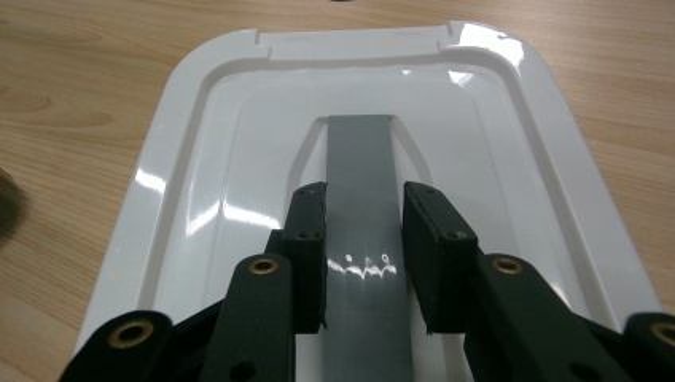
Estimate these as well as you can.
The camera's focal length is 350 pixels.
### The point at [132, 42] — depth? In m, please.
0.235

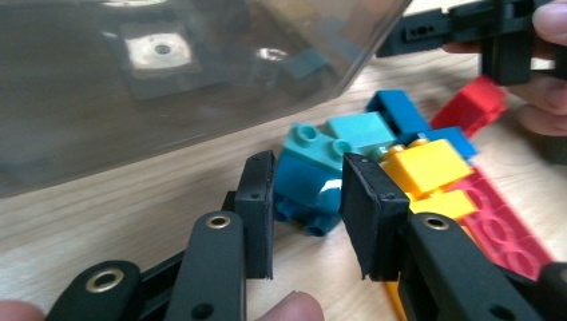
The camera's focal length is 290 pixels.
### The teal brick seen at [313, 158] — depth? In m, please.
0.123

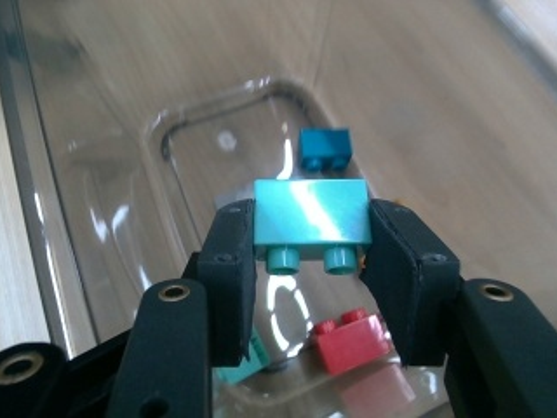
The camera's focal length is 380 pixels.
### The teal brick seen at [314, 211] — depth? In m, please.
0.099

